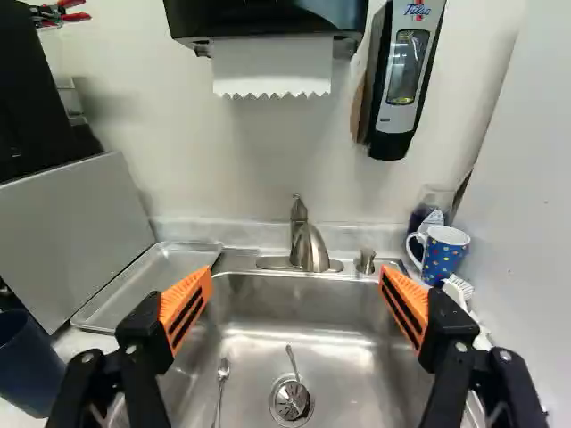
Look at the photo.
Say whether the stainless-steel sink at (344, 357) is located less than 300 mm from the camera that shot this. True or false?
false

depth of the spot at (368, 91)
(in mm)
473 mm

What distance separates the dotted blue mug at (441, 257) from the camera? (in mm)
517 mm

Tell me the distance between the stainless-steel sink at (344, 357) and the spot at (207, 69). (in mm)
846 mm

